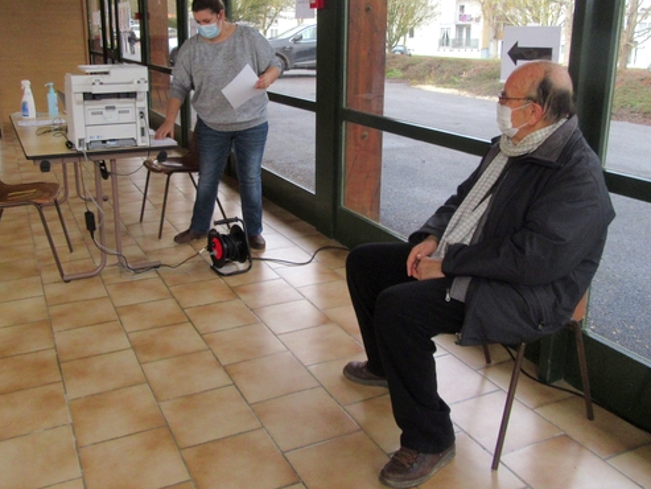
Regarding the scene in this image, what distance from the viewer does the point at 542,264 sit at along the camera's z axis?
1744 millimetres

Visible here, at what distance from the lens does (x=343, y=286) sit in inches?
133

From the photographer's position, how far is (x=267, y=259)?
3721mm

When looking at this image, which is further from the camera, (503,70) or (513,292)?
(503,70)

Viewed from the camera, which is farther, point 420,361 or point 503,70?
point 503,70

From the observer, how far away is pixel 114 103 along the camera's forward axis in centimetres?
319

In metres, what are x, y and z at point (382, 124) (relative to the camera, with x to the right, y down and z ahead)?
(0.29, -0.62, 3.49)

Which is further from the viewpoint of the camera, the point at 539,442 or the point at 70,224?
the point at 70,224

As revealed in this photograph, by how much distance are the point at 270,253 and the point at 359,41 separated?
127 cm

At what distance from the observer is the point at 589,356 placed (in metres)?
2.35

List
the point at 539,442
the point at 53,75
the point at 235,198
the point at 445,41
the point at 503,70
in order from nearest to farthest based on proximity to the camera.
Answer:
the point at 539,442
the point at 503,70
the point at 445,41
the point at 235,198
the point at 53,75

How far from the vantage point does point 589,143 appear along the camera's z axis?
7.37 ft

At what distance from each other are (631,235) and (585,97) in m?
0.49

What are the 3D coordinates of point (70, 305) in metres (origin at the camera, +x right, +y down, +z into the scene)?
(-1.18, 0.28, 3.14)

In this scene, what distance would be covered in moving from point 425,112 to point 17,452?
220cm

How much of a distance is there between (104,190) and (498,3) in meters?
3.61

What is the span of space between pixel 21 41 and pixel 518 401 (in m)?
8.49

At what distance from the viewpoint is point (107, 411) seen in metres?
2.30

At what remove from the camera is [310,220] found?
14.3ft

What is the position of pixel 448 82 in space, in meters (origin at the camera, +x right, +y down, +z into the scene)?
(0.57, -0.75, 3.10)

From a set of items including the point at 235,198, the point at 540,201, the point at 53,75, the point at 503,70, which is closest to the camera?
the point at 540,201

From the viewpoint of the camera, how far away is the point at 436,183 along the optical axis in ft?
11.0

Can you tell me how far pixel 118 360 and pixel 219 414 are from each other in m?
0.59
